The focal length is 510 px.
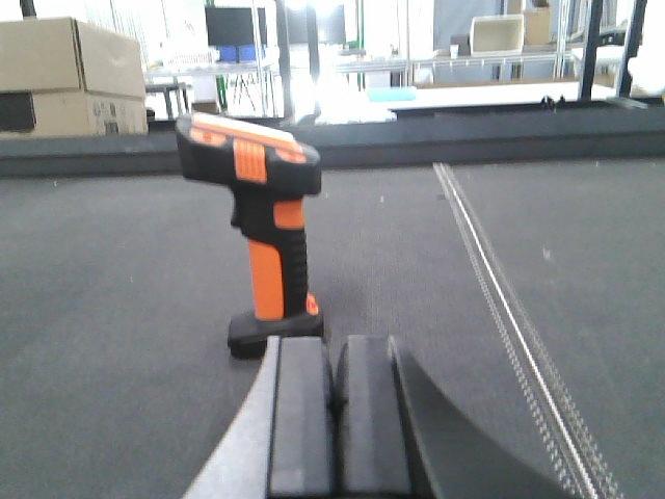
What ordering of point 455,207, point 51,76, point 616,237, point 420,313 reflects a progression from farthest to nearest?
point 51,76 > point 455,207 > point 616,237 > point 420,313

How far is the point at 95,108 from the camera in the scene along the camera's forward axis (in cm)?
106.8

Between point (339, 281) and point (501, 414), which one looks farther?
point (339, 281)

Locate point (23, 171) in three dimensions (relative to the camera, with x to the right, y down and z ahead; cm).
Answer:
(-62.2, -12.8, 106.5)

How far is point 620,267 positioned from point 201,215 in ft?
1.78

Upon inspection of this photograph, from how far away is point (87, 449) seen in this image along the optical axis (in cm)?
32.9

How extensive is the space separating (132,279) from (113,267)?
4.7 cm

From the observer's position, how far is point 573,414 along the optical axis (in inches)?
13.01

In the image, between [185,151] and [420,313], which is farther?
[420,313]

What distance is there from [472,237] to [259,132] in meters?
0.35

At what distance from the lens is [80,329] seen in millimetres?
473

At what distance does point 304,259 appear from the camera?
0.41 meters

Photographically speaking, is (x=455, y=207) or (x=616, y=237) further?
(x=455, y=207)

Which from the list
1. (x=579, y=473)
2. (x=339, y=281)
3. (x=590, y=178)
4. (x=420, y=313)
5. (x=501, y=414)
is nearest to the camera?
(x=579, y=473)

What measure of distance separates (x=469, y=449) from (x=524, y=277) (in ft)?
1.54

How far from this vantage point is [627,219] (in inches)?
25.26

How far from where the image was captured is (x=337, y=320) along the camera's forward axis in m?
0.46

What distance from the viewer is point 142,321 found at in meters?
0.48

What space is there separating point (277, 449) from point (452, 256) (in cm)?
51.4

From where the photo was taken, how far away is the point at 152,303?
1.686 ft

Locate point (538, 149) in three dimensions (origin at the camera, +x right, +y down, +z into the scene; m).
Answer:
(0.385, -0.154, 0.940)

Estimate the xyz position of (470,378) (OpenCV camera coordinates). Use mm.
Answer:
(103, 105, 371)

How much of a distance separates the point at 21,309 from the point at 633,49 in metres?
2.12
